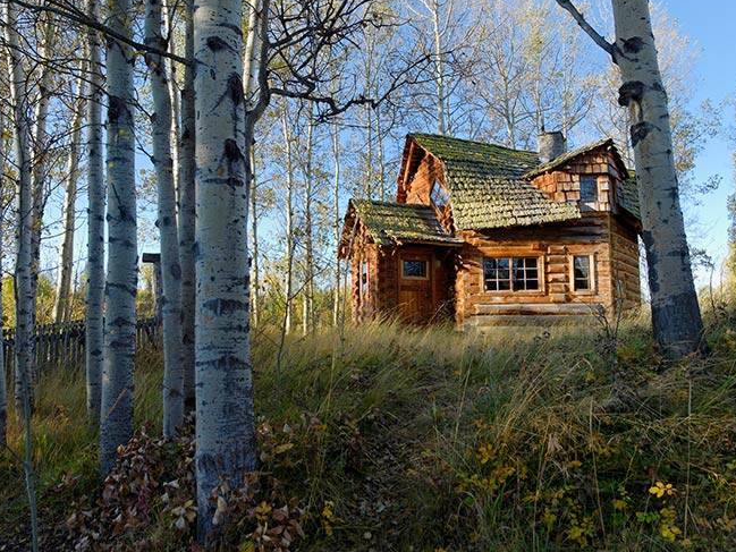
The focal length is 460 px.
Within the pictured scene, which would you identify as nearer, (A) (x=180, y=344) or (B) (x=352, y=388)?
(A) (x=180, y=344)

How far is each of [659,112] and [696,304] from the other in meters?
1.82

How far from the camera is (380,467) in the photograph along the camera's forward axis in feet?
11.9

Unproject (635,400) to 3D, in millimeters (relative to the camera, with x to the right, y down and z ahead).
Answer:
(1952, 911, 3434)

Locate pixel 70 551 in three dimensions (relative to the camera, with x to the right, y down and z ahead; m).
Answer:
(-2.02, 1.87, 3.07)

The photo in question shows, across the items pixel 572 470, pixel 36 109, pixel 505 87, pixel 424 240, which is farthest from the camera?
pixel 505 87

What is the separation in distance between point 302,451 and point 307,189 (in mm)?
13381

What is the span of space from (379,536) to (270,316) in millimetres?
6567

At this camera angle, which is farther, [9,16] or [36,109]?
[36,109]

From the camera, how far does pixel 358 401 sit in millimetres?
4495

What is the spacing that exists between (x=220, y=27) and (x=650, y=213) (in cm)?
401

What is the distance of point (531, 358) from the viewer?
5.24 meters

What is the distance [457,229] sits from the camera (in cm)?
1301

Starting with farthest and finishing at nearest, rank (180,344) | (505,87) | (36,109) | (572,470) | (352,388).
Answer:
(505,87), (36,109), (352,388), (180,344), (572,470)

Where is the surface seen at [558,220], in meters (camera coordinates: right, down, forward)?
(5.11, -1.49, 12.52)

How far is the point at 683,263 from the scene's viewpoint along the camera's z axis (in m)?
4.27

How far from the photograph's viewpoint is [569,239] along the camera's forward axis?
1308 centimetres

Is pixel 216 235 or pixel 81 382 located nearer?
pixel 216 235

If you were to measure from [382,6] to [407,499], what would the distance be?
48.6 feet

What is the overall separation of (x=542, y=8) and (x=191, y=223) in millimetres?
20220

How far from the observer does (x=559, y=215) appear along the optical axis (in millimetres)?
12573

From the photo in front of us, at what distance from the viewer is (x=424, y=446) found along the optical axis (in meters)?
3.78

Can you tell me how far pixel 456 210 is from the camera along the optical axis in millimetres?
13113
